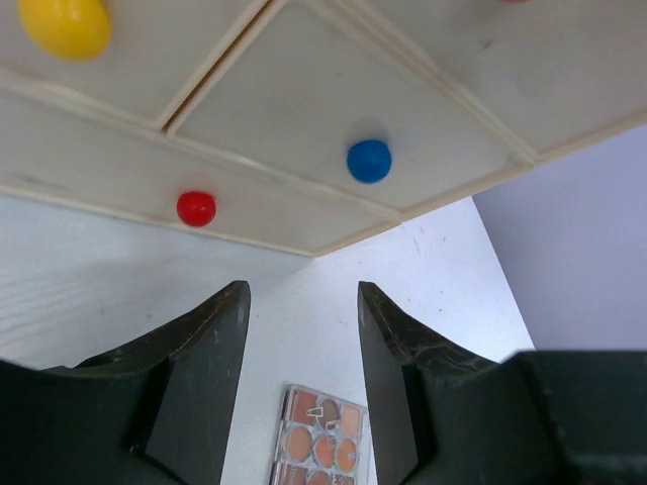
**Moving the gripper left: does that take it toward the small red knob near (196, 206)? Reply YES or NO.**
YES.

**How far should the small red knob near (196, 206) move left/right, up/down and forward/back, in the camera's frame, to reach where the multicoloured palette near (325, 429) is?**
Right by 2.5 inches, then down by 5.3 inches, then forward by 2.3 inches.

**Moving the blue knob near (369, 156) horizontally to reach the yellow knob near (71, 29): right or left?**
Left.

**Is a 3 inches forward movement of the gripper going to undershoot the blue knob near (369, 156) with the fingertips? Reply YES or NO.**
NO.

